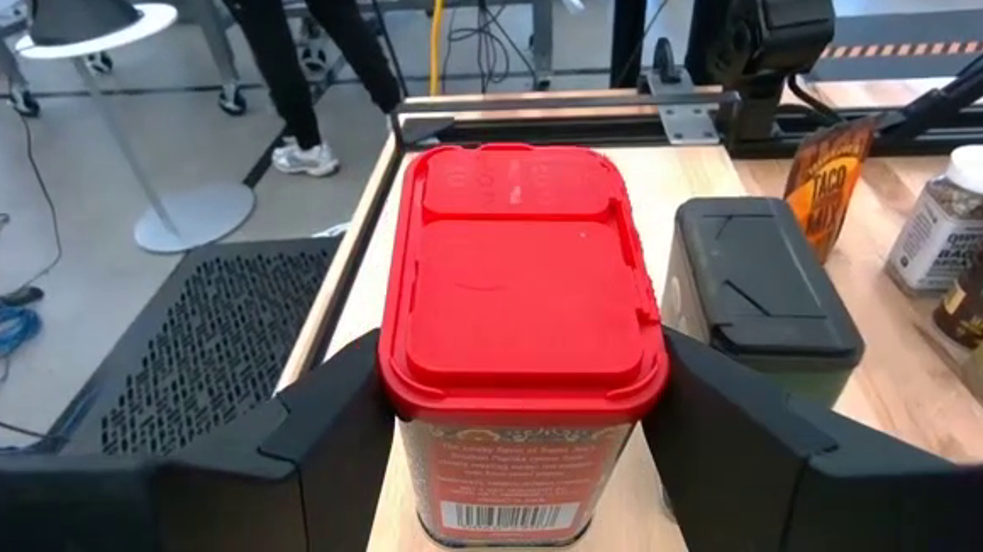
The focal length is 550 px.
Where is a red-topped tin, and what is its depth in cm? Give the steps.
Pixel: (522, 354)
Endpoints: (380, 344), (661, 344)
Size in pixels = 661 - 380 = 281 px
True size: about 4.7 cm
Depth = focal length * true size / size in pixels = 550 * 4.7 / 281 = 9.2 cm
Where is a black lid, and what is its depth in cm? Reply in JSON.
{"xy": [775, 309], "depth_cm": 12.2}
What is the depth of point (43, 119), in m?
2.71
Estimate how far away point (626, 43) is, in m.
1.47
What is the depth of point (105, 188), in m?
2.12
